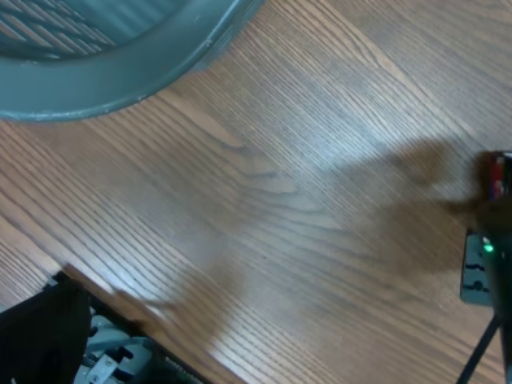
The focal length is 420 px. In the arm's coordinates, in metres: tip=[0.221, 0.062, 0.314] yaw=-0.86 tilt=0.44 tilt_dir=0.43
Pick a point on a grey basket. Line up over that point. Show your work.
Grey basket: at (74, 11)
Where the gripper would land: (258, 178)
Offset right in the picture ≈ -0.171 m
Offset up in the picture ≈ 0.154 m
Picture right, in the arm's axes = (cos(yaw), sin(yaw)) = (cos(-0.86), sin(-0.86)) = (0.652, -0.758)
Picture up, in the arm's axes = (-sin(yaw), cos(yaw)) = (0.758, 0.652)
Move = offset right × picture right + offset up × picture up = -0.171 × (0.652, -0.758) + 0.154 × (0.758, 0.652) = (0.005, 0.230) m
Goal = tip + move = (0.221, 0.062) + (0.005, 0.230) = (0.226, 0.292) m
Length of the move = √(0.005² + 0.230²) = 0.230 m
Lined up already (within 0.02 m)? 0.230 ≥ 0.02, so no
